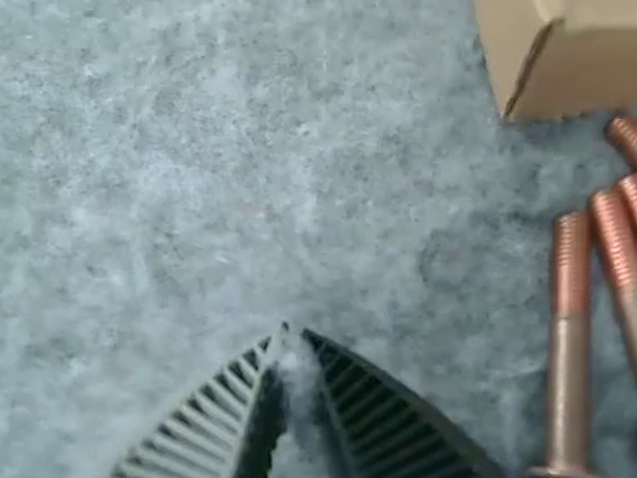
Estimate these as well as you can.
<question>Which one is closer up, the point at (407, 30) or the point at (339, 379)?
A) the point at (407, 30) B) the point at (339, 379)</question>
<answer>B</answer>
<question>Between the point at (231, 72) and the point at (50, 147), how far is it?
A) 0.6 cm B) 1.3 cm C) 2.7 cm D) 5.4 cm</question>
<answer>D</answer>
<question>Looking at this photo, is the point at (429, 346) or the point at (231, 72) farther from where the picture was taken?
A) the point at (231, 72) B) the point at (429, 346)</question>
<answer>A</answer>
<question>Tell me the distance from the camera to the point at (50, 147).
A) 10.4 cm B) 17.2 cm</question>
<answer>B</answer>
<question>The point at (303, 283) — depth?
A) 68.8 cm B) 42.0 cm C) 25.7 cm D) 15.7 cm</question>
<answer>D</answer>
